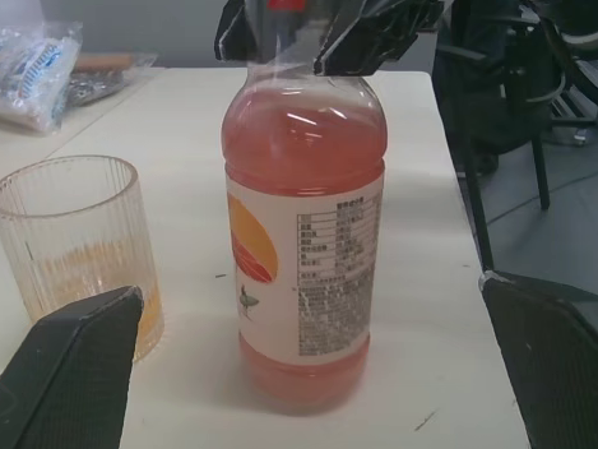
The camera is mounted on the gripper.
Operator: closer to camera: the point at [574, 21] or the point at [251, 445]?
Robot: The point at [251, 445] is nearer.
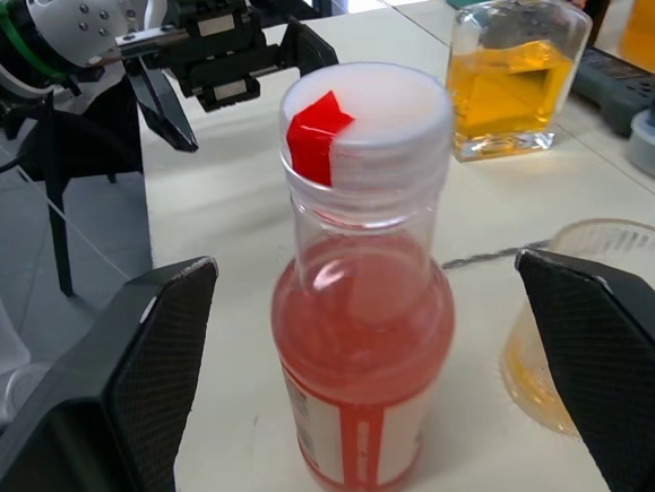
Operator: closer to camera: the point at [321, 469] or the point at [344, 357]?
Robot: The point at [344, 357] is nearer.
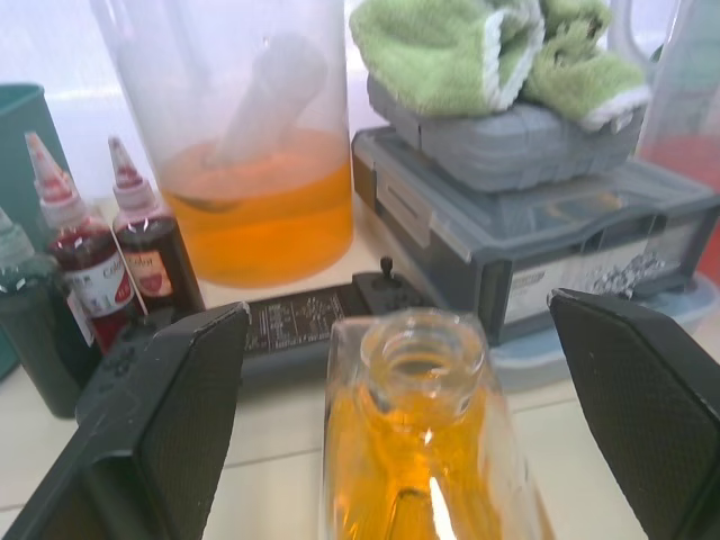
Operator: closer to camera: the point at [163, 60] or the point at [160, 380]?
Robot: The point at [160, 380] is nearer.
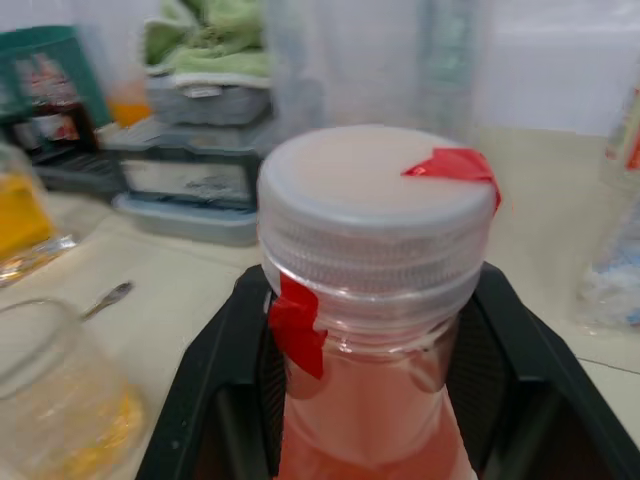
Operator: closer to camera: the point at [390, 458] or the point at [231, 120]?
Robot: The point at [390, 458] is nearer.
